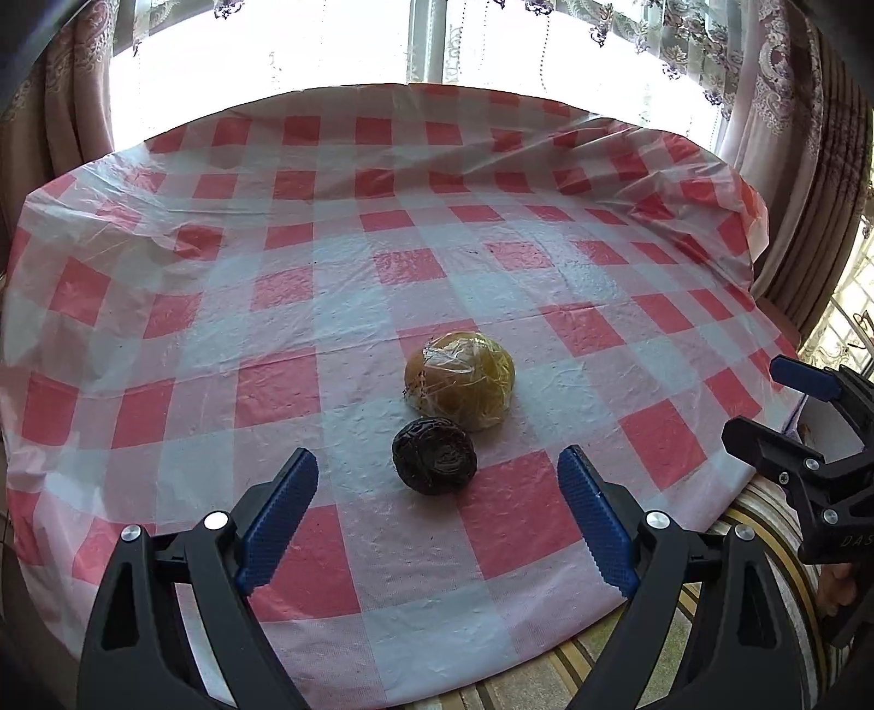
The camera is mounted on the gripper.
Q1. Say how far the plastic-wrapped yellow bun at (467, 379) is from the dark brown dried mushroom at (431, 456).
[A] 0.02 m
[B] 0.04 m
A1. [B] 0.04 m

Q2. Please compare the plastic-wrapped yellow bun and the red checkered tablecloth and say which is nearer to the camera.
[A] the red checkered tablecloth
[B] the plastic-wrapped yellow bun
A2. [B] the plastic-wrapped yellow bun

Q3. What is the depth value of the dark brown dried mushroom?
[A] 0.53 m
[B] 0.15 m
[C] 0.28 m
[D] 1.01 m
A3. [B] 0.15 m

